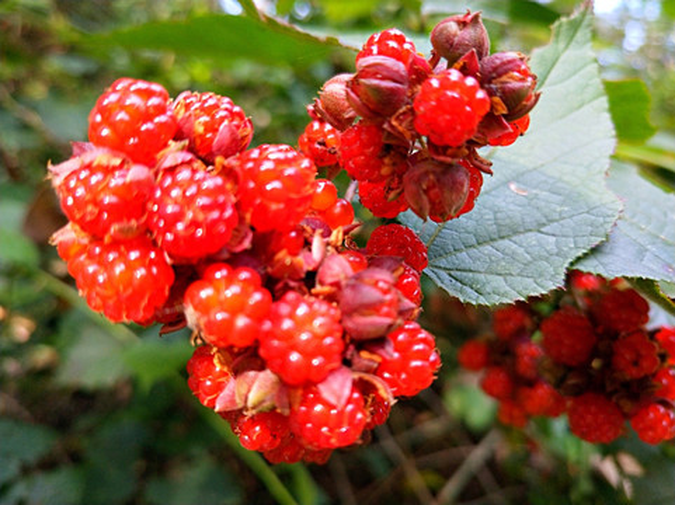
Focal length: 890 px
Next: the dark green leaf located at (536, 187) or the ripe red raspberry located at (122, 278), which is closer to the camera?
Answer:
ripe red raspberry
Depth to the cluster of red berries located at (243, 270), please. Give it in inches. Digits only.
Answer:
4.2
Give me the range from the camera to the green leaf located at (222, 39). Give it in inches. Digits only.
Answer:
8.0
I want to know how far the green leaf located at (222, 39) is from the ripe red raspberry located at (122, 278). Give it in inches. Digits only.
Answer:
4.4
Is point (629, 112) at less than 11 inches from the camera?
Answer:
yes
